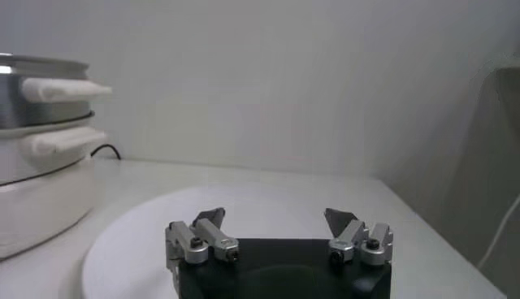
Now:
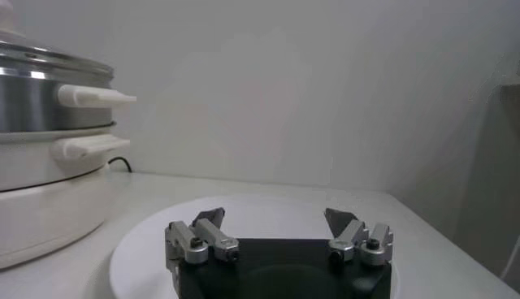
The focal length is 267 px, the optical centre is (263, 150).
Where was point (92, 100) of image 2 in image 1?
[61, 94]
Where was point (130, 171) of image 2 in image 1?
[119, 158]
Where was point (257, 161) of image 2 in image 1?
[246, 147]
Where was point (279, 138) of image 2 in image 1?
[267, 124]
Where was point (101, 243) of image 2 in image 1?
[83, 236]
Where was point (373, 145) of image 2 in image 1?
[363, 132]
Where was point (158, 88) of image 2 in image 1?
[143, 74]
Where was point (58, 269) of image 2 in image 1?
[37, 264]
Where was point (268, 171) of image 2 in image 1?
[257, 158]
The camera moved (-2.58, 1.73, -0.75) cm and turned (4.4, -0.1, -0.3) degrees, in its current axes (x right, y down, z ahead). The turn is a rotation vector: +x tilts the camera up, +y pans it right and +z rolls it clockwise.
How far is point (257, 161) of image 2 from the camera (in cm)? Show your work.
In image 1: (246, 147)
Lens distortion: small
Without the rotation = (246, 147) rotated by (-4.4, 0.1, 0.3) degrees = (246, 167)
Disparity in x = 246 − 257 = -11 px
Pixels from centre = 246 − 263 = -17 px
Depth = (focal length × move right − pixels from centre × move ahead) / disparity = (267 × (-2.58) − (-17) × (-0.75)) / (-11) = (-688.86 − 12.75) / (-11) = -701.61 / (-11) = 63.8 cm
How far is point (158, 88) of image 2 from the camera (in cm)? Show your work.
In image 1: (143, 74)
Lens distortion: small
Without the rotation = (143, 74) rotated by (-4.4, 0.1, 0.3) degrees = (146, 95)
Disparity in x = 146 − 158 = -12 px
Pixels from centre = 146 − 263 = -117 px
Depth = (focal length × move right − pixels from centre × move ahead) / disparity = (267 × (-2.58) − (-117) × (-0.75)) / (-12) = (-688.86 − 87.75) / (-12) = -776.61 / (-12) = 64.7 cm
